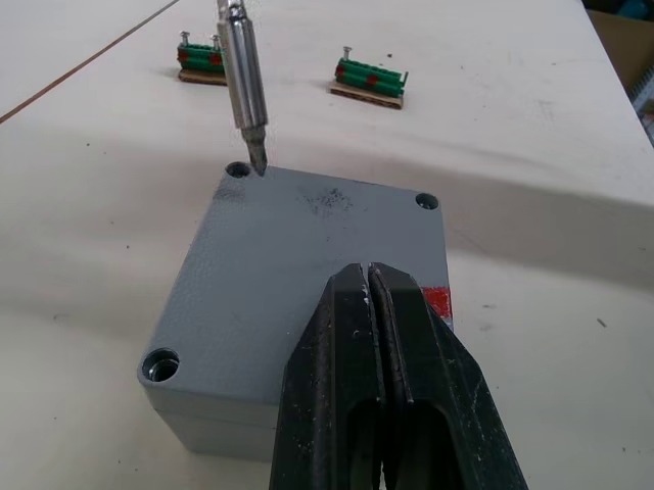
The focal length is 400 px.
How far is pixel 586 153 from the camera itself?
0.867ft

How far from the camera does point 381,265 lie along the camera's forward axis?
9.7 centimetres

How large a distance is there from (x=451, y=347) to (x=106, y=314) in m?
0.13

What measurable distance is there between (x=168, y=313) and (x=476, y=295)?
13.0 cm

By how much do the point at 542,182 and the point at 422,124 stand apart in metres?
0.08

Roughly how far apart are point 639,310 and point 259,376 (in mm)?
185

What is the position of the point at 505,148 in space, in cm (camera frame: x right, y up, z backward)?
(11.4, 6.1, -25.5)

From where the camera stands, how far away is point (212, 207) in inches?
4.65

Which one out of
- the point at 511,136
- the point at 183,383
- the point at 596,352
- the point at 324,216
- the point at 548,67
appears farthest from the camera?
the point at 548,67

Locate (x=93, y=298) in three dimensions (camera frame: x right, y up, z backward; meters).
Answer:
(-0.088, -0.021, -0.150)

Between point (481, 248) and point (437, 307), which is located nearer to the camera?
point (437, 307)

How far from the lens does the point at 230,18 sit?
0.305ft

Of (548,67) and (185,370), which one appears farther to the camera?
(548,67)

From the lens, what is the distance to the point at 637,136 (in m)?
0.29

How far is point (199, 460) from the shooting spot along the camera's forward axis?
121mm

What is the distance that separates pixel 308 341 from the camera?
2.97 inches

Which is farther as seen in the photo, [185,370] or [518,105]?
[518,105]

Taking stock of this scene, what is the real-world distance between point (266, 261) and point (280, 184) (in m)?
0.03

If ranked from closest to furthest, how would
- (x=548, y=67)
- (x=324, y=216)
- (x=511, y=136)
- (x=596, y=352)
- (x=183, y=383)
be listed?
(x=183, y=383) → (x=324, y=216) → (x=596, y=352) → (x=511, y=136) → (x=548, y=67)

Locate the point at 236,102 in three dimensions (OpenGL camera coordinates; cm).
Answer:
(-2.5, 3.9, -11.0)

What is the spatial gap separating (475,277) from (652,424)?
8.2cm

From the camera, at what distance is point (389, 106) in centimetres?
26.9

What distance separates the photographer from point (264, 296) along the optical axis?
0.10 meters
